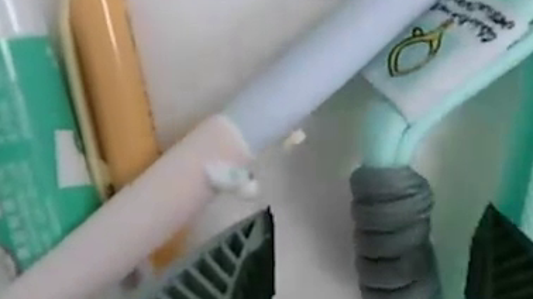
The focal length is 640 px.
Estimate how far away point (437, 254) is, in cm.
14.6
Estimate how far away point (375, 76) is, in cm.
12.9
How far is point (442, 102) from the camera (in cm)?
12.0
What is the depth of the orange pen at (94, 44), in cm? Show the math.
Real span: about 1.4 cm
Edge pixels: (62, 51), (132, 36)
Span in the image = sqrt((132 - 62)^2 + (51 - 36)^2) = 72 px
Distance = focal length * real span / span in the image = 640 * 1.4 / 72 = 12.4 cm
